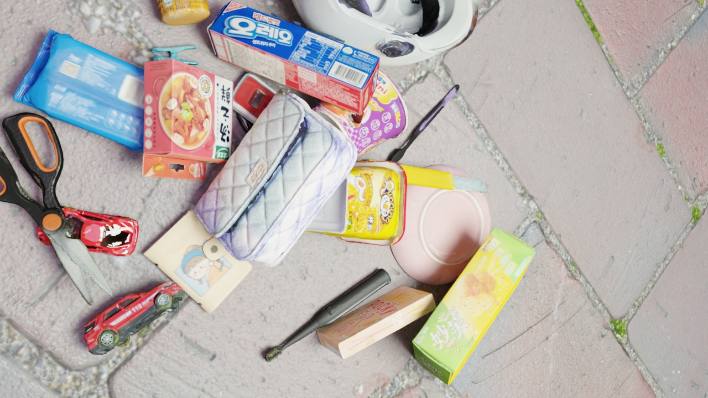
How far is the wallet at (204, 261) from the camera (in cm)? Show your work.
Endpoints: (166, 231), (232, 291)
True span ≈ 11.4 cm
Span in pixels = √((232 - 166)² + (291 - 231)²) = 89 px
Focal length ≈ 510 px
Depth = focal length · true span / span in pixels = 510 · 11.4 / 89 = 65.3 cm
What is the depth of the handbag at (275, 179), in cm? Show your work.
Endpoints: (327, 120), (227, 251)
True span ≈ 19.7 cm
Span in pixels = √((327 - 227)² + (251 - 120)²) = 165 px
Depth = focal length · true span / span in pixels = 510 · 19.7 / 165 = 60.9 cm
